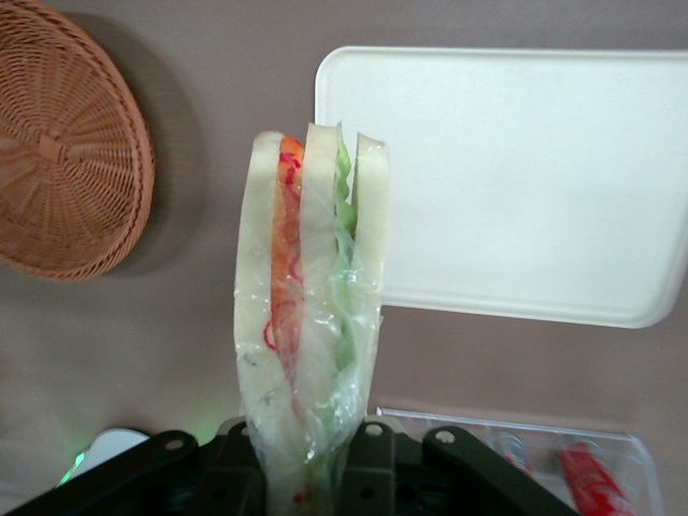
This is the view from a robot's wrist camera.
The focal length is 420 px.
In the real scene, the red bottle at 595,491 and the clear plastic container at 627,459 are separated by nine centimetres, point to point.
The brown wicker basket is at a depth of forty-seven centimetres.
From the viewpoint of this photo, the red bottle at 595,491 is forty-six centimetres away.
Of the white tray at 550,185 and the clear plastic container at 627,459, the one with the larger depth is the clear plastic container.
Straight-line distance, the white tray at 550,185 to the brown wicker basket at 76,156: fifty-two centimetres.
